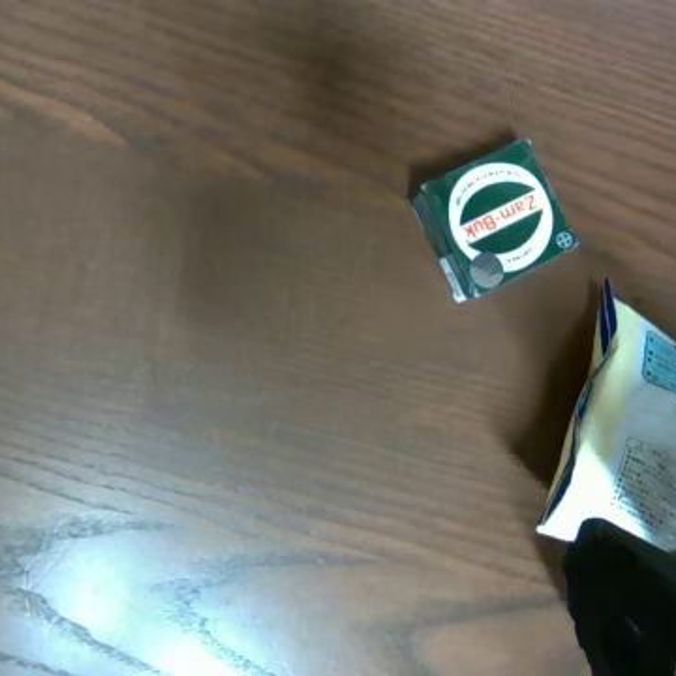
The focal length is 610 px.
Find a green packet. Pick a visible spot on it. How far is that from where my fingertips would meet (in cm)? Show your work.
Where the fingertips would meet: at (263, 555), depth ≈ 9.5 cm
Green packet: at (496, 228), depth ≈ 30.5 cm
Forward = object depth - fingertip depth = 30.5 - 9.5 = 21.0 cm
Right of the fingertips ≈ 11.5 cm
Down from the fingertips ≈ -9.0 cm
Straight-line distance = √(forward² + right² + down²) = √(21.0² + 11.5² + (-9.0)²) = 25.6 cm
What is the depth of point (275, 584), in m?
0.306
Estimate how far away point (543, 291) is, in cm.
33.2
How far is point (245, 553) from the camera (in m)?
0.306
